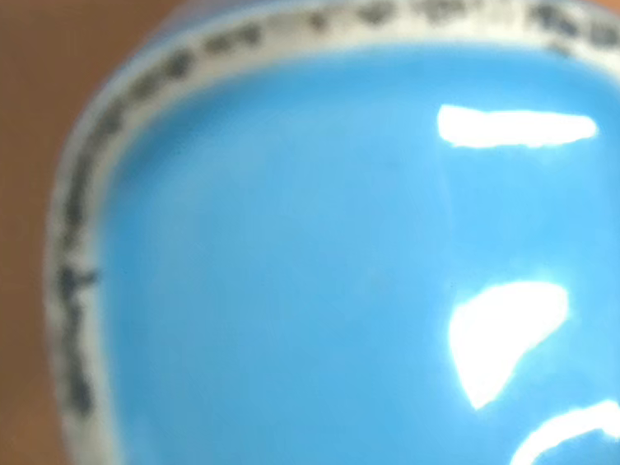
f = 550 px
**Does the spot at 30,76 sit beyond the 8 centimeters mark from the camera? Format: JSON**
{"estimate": true}

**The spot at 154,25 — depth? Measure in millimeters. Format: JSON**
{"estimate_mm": 147}

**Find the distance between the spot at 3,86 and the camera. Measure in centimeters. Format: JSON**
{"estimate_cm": 14.8}

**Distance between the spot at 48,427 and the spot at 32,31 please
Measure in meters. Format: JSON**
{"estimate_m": 0.093}

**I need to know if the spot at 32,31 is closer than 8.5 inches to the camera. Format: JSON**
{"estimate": true}

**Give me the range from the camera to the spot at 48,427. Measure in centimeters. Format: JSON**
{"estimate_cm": 15.9}

